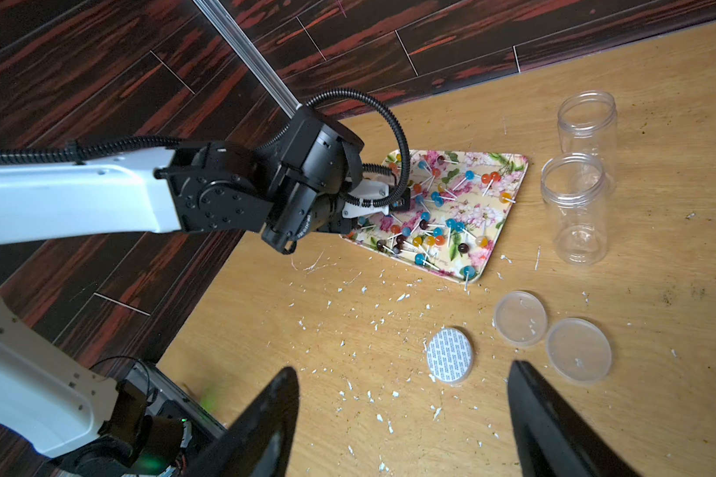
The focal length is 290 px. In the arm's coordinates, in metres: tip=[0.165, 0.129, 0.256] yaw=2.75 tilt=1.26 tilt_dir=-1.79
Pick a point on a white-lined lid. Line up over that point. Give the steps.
White-lined lid: pixel (450, 354)
Where the gripper would land: (534, 463)
Offset right in the picture ~ -0.062 m
Offset up in the picture ~ 0.091 m
Picture right, in the arm's axes = (cos(yaw), sin(yaw)) = (cos(2.75), sin(2.75)) = (-0.924, 0.382)
Picture up, in the arm's axes = (-sin(yaw), cos(yaw)) = (-0.382, -0.924)
Move = offset right * picture right + offset up * picture up = -0.062 * (-0.924, 0.382) + 0.091 * (-0.382, -0.924) = (0.023, -0.108) m
Target = tip + move = (0.165, 0.129) + (0.023, -0.108) = (0.188, 0.021) m
Length of the move = sqrt(0.023**2 + (-0.108)**2) = 0.110 m
Lined up to begin with (within 0.02 m)? 0.110 >= 0.02, so no
